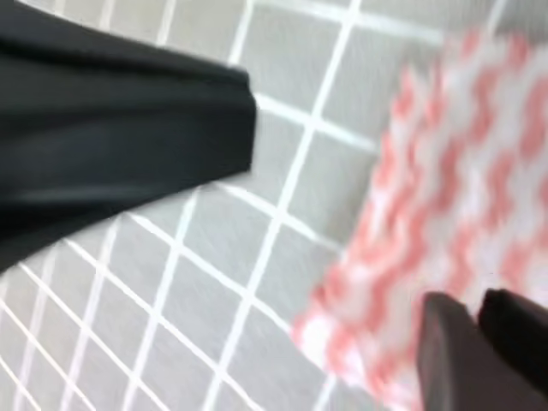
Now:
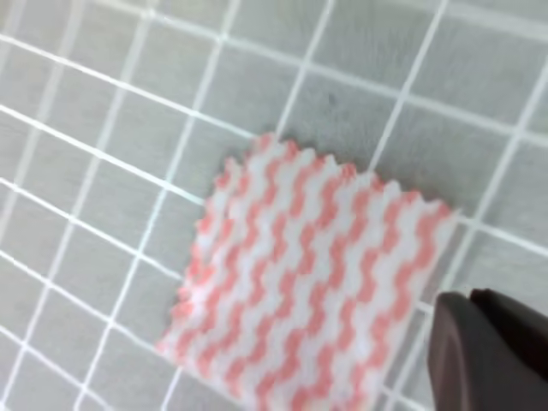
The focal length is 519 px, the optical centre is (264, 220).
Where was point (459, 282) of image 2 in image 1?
out of view
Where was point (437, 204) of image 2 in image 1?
out of view
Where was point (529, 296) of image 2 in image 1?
out of view
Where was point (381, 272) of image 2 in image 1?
out of view
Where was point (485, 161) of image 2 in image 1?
out of view
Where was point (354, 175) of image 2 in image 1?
out of view
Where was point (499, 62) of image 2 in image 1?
out of view
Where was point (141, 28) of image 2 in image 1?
out of view
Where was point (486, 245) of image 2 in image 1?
out of view
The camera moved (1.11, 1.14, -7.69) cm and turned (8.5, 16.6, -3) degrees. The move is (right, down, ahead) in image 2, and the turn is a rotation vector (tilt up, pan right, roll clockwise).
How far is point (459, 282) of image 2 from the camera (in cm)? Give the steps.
Same point in image 1: out of view, so can't triangulate
Depth ≈ 21.0 cm
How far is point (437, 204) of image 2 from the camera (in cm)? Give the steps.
Same point in image 1: out of view, so can't triangulate
Depth ≈ 21.5 cm
